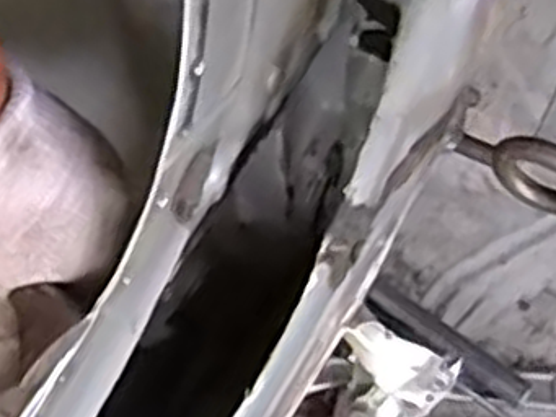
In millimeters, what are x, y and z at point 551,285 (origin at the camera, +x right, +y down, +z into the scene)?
(266, 75, 1042)

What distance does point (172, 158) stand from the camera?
1.382ft

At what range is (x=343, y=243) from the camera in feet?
1.525

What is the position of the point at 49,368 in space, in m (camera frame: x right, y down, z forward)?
(-0.092, 0.065, 0.428)

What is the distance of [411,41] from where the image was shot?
40.1 centimetres

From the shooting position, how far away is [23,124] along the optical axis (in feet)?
1.454

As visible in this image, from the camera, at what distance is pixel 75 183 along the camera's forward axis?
0.451m

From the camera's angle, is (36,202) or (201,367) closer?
(36,202)

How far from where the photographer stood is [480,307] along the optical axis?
3.405 feet

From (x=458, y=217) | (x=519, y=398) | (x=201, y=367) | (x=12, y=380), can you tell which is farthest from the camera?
(x=458, y=217)

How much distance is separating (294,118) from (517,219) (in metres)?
0.455

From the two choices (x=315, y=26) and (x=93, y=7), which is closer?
(x=315, y=26)

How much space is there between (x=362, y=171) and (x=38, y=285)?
0.146 metres

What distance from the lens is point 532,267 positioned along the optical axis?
3.394 ft

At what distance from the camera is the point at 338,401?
958mm

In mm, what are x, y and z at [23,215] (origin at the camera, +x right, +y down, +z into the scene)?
(-105, 3, 436)

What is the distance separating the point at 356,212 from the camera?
45.9cm

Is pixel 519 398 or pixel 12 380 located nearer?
pixel 12 380

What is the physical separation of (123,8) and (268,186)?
141 mm

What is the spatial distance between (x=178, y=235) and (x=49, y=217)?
5.5 centimetres

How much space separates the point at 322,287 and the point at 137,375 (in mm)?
200

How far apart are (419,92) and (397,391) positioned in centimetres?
30.7

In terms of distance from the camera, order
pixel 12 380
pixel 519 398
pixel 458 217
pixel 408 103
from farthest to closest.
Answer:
pixel 458 217
pixel 519 398
pixel 12 380
pixel 408 103
